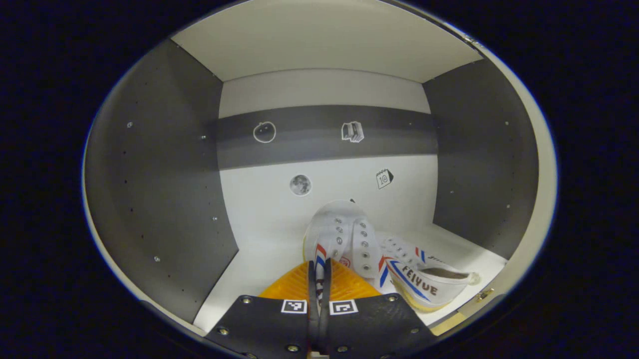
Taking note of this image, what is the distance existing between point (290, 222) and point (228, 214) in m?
0.143

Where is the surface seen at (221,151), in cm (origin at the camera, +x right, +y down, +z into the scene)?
(-20.5, -7.4, 28.3)

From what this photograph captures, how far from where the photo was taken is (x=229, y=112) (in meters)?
0.272

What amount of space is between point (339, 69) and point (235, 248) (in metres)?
0.544

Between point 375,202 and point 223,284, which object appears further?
point 375,202

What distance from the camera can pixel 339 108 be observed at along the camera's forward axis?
297mm

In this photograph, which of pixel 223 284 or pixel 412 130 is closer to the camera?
pixel 223 284

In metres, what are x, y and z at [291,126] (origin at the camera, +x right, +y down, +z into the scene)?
(-0.054, -0.125, 0.292)

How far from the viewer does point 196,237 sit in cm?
19.3

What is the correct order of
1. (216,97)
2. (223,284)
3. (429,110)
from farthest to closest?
1. (429,110)
2. (216,97)
3. (223,284)

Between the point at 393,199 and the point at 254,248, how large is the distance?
351 millimetres

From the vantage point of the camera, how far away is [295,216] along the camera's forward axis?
322 mm

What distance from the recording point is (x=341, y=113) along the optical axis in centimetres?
29.9

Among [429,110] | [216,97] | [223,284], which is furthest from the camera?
[429,110]

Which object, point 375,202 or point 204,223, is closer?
point 204,223

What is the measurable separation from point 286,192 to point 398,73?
442 mm

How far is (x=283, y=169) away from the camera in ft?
0.998

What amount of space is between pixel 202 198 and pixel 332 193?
0.255 metres

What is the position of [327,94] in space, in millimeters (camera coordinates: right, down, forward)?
(17, -212, 291)

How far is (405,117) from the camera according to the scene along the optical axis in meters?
0.314

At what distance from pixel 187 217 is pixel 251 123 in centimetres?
23.1

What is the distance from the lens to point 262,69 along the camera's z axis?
257 millimetres

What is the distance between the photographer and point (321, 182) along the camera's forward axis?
1.038 ft
